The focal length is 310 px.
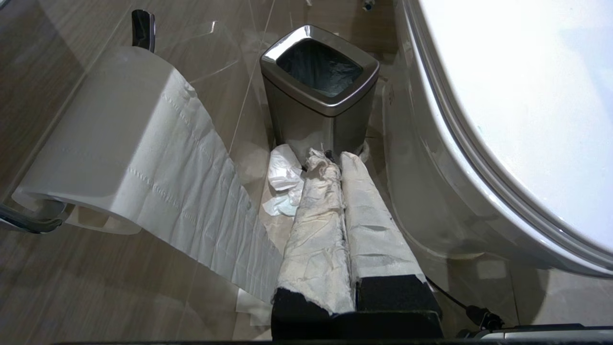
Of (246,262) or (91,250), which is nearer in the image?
(91,250)

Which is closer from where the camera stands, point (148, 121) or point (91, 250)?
point (148, 121)

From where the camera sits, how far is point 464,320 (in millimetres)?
649

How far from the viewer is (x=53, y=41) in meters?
0.209

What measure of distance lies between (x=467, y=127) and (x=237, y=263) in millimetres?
312

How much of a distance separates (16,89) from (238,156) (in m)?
0.424

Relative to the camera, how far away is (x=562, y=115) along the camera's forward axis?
1.181 ft

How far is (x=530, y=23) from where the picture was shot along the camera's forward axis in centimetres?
42.7

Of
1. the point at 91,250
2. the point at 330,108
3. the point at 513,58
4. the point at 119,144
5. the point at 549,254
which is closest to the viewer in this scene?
the point at 119,144

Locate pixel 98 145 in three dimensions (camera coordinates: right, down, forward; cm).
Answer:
(-11.4, -1.8, 16.6)

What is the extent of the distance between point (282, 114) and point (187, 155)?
0.518 meters

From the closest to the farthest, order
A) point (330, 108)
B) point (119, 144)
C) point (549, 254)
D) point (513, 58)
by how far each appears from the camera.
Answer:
point (119, 144) → point (549, 254) → point (513, 58) → point (330, 108)

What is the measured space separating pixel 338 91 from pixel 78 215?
0.663 meters

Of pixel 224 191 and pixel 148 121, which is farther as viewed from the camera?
pixel 224 191

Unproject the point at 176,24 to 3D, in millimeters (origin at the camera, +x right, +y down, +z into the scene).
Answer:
(-151, -176, 351)

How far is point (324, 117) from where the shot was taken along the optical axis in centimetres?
61.5

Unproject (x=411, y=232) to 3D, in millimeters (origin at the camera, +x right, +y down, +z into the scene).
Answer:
(248, 131, 754)

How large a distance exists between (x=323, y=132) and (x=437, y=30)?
0.963ft

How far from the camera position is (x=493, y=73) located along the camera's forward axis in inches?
15.58

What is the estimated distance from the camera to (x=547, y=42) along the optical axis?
0.409 metres

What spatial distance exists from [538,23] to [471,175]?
250 mm

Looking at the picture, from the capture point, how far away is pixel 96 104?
0.175 meters

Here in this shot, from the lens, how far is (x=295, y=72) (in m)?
0.743
